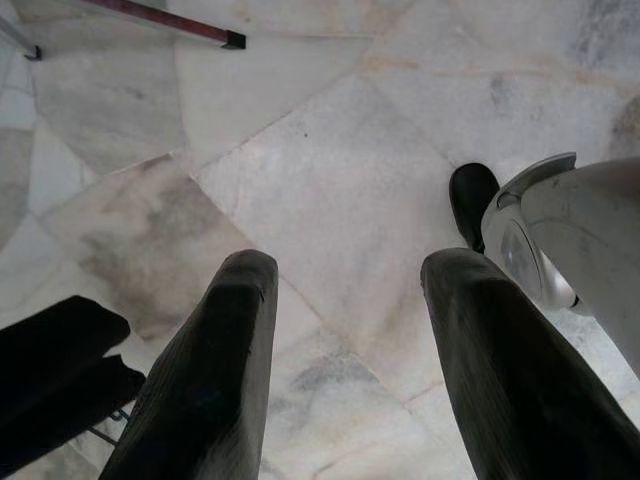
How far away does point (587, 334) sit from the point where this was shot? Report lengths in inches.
Estimated at 23.1 inches.
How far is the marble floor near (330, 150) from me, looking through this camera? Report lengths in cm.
The depth is 62.0 centimetres.
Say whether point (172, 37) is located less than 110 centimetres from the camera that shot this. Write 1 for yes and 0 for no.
1
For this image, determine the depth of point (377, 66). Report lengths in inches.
It's roughly 23.2 inches from the lens.
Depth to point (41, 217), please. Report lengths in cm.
Its depth is about 77.3 centimetres.
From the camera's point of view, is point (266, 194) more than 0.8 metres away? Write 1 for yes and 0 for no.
0
